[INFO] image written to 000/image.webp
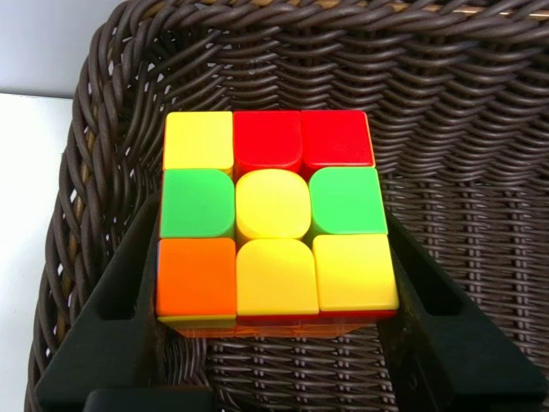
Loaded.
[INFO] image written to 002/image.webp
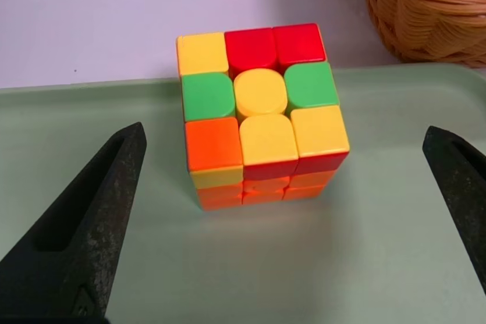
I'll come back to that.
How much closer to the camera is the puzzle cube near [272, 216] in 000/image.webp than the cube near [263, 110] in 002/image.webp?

3.6 cm

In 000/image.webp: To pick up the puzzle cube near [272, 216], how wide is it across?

1.9 cm

